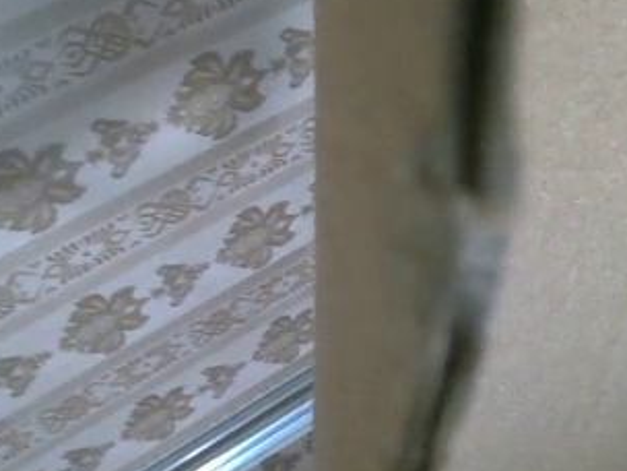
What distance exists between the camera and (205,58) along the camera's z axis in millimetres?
510

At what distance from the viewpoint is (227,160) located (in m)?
0.573

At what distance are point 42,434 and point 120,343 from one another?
0.332 ft

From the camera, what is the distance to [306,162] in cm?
61.7

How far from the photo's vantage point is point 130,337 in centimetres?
62.6

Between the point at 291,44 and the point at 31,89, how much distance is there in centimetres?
17.2

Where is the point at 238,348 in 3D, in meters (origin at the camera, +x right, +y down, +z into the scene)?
(-0.067, 0.100, 0.712)

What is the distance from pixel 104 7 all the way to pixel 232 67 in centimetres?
9.7

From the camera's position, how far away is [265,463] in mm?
763

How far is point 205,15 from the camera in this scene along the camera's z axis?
492 mm

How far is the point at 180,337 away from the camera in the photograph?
659 millimetres

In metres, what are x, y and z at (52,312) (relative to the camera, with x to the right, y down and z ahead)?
(-0.184, 0.055, 0.567)

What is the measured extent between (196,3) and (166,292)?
0.230m

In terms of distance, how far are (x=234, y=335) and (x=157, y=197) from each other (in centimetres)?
18.5

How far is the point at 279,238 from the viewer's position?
25.69 inches

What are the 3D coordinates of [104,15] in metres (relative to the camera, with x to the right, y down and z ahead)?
(-0.116, -0.122, 0.456)

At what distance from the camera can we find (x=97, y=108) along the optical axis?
489mm
